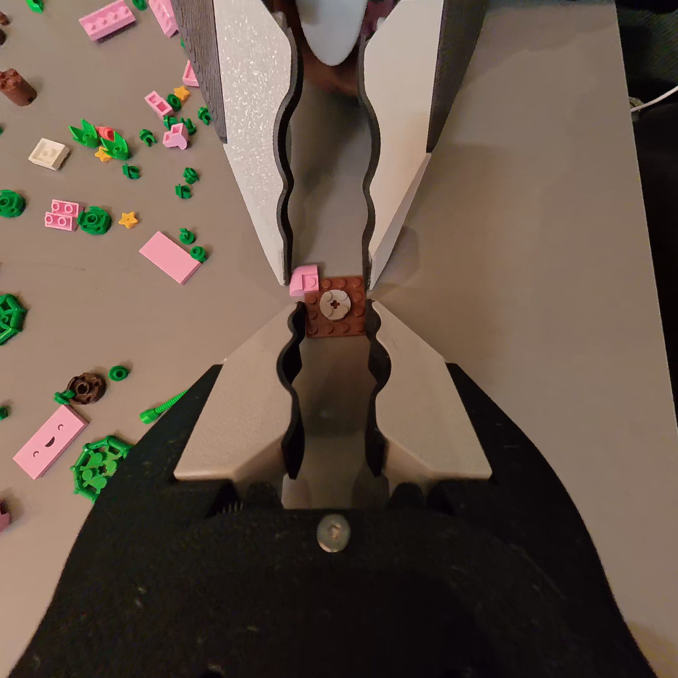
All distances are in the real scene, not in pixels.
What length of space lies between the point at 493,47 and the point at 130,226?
25.7 cm

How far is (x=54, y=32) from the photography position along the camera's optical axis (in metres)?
0.196

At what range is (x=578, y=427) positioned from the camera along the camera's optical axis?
0.456ft

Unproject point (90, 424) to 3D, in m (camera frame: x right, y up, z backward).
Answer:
(-0.124, -0.043, -0.143)

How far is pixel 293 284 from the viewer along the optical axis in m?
0.152

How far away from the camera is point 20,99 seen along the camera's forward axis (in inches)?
7.08

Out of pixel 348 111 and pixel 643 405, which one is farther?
pixel 348 111

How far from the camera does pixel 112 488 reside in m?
0.060

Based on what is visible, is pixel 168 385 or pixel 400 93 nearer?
pixel 400 93

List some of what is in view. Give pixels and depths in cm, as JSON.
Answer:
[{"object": "table", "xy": [513, 330], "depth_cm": 15.0}, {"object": "curved brick", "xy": [303, 280], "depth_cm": 15.2}, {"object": "square plate", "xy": [335, 307], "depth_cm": 14.9}]

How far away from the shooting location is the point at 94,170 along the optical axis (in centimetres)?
17.3

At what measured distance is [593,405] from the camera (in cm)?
14.1

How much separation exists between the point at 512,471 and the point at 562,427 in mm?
104

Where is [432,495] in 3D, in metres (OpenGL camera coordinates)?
(0.021, -0.036, -0.065)

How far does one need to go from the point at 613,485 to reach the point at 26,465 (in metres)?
0.279

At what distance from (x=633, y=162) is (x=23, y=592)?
38.5 centimetres

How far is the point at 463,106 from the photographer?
0.586 feet
